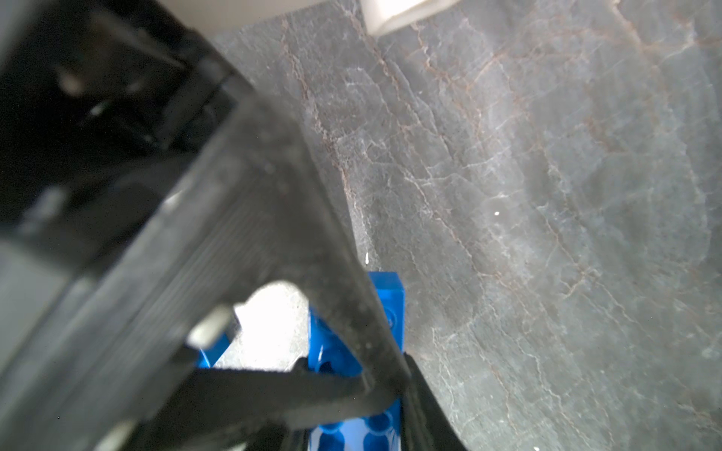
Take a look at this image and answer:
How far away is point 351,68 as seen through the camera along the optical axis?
0.12 m

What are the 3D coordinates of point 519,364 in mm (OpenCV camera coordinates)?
(94, 75, 145)

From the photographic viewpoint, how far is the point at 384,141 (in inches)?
5.11

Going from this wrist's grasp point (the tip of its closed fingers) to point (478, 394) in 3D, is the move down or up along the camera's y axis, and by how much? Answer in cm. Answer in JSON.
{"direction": "down", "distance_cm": 4.2}

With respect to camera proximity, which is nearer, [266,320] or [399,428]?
[399,428]

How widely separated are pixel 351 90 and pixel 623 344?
19.9cm

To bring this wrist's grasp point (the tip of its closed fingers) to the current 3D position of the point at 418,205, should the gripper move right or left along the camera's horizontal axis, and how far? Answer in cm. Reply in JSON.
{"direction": "right", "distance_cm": 3.3}

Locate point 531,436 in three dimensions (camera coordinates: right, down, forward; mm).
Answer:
(106, 118, 151)

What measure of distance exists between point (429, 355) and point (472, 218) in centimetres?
7.7

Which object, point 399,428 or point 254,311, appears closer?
point 399,428

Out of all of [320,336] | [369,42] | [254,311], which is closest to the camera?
[320,336]

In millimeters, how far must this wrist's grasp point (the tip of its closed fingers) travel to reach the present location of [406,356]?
20

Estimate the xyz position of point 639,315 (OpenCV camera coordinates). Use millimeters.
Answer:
(157, 46, 140)

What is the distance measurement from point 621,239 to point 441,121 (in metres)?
0.11

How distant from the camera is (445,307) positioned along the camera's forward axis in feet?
0.46

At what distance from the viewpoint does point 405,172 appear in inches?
5.19

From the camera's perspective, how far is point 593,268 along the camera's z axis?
137mm

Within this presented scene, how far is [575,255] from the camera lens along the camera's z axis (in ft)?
0.45

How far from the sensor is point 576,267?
13.7 cm

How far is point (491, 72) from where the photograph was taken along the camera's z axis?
0.12 metres

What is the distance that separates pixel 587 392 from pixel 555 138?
137 millimetres

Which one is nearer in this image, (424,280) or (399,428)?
(399,428)

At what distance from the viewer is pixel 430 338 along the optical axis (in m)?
0.14

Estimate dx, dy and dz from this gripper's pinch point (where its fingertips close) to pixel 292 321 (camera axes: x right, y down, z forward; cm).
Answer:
(-3.6, 0.1, 4.9)

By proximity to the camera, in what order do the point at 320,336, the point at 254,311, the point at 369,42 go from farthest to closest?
1. the point at 254,311
2. the point at 369,42
3. the point at 320,336

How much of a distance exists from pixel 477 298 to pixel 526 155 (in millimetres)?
75

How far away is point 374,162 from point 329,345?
0.281 feet
